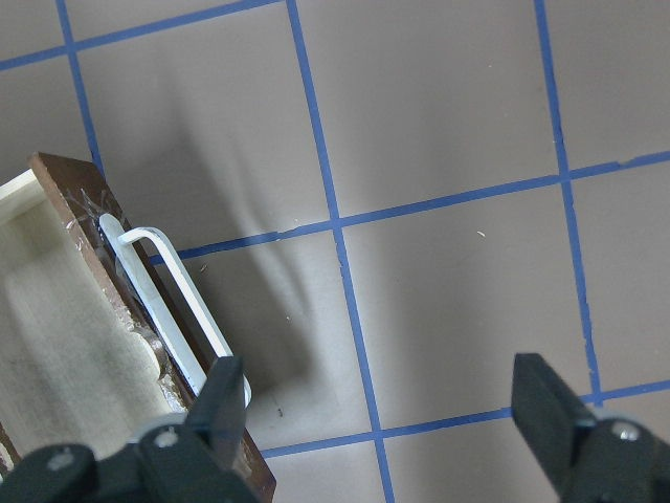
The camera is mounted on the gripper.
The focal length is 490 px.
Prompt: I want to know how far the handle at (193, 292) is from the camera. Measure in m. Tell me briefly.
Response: I'd say 0.378 m.

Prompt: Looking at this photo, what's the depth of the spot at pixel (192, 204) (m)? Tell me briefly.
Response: That's 0.525 m.

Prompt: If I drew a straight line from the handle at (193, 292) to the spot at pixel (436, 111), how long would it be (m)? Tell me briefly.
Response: Roughly 0.299 m.

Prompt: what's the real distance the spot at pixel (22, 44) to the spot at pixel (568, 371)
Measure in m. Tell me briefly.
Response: Roughly 0.677 m in a straight line.

